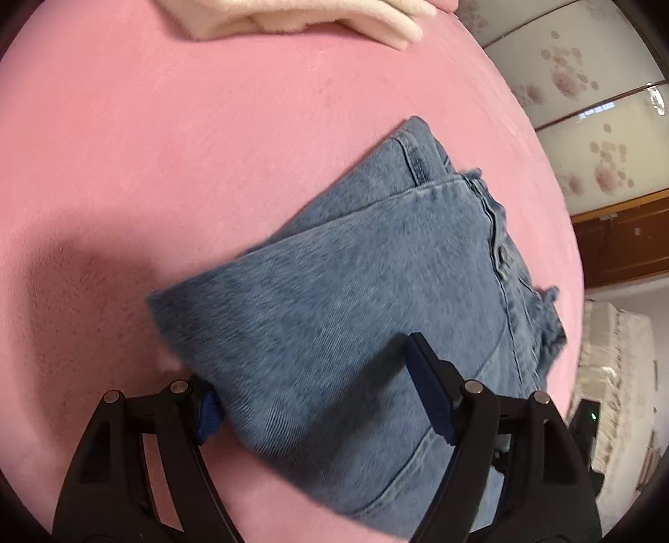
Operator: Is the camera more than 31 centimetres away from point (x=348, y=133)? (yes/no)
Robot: no
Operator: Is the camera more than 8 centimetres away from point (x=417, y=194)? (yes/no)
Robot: yes
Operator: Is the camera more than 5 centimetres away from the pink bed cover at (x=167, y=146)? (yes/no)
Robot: yes
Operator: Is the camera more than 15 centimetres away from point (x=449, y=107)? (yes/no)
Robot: yes
